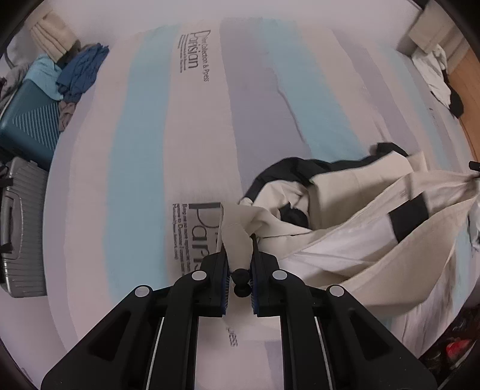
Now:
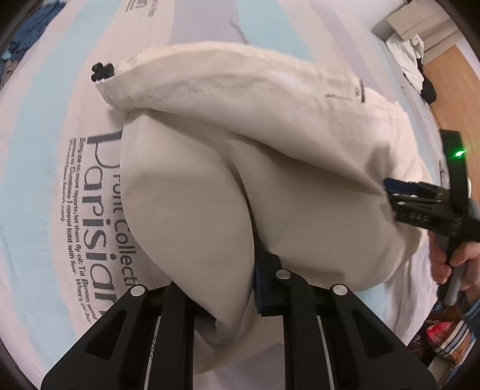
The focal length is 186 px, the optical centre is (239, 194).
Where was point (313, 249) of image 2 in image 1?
[376, 257]
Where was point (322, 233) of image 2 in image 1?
[380, 250]
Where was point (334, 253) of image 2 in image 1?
[385, 259]
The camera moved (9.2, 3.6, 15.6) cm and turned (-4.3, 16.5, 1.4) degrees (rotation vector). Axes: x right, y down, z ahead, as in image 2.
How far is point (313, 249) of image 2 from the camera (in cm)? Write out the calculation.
In image 1: (376, 257)
Lens distortion: too large to triangulate
Depth ≈ 12.3 cm
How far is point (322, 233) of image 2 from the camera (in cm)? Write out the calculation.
In image 1: (380, 250)
Lens distortion: too large to triangulate
Depth ≈ 12.6 cm
